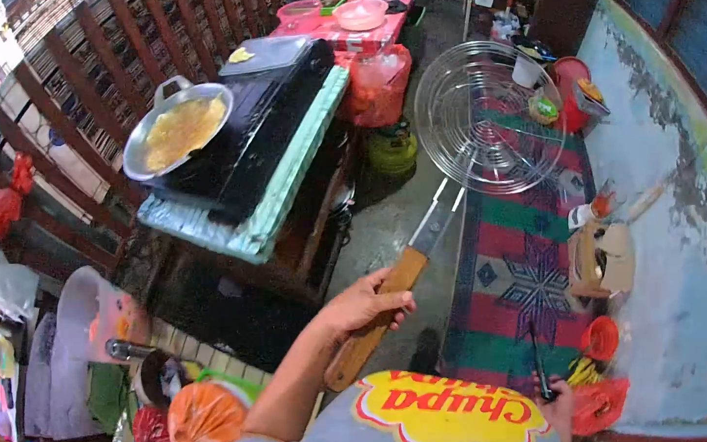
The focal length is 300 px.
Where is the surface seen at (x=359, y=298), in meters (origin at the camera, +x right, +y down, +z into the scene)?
(0.007, 0.092, 0.349)

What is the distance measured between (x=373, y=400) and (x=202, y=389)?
1.430 feet

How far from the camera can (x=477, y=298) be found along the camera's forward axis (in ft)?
4.004

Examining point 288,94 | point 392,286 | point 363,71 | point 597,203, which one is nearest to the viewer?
point 392,286

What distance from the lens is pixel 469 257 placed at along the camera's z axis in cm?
132.5

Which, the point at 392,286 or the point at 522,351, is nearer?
the point at 392,286

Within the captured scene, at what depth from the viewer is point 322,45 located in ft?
2.987

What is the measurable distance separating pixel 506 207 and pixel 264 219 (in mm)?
1243

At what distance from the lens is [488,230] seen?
137.2 cm

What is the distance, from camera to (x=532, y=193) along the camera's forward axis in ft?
4.743

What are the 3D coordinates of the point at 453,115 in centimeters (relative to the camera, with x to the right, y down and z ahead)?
(16.8, -17.9, 46.5)

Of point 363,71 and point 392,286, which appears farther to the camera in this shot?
point 363,71

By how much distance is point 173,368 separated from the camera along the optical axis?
0.655 meters

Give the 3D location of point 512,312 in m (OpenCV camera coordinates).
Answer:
(0.707, 0.406, 1.159)

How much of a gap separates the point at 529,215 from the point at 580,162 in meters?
0.635

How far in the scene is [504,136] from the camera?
467mm

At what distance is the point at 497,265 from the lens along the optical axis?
4.185 ft

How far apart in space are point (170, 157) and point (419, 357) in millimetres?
1147

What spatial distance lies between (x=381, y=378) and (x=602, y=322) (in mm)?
1308

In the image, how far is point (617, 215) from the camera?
0.989m

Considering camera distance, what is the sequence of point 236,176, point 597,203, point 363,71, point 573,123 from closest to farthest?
1. point 236,176
2. point 363,71
3. point 597,203
4. point 573,123

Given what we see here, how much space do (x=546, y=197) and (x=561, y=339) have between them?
79.4 centimetres

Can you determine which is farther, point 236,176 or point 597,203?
point 597,203
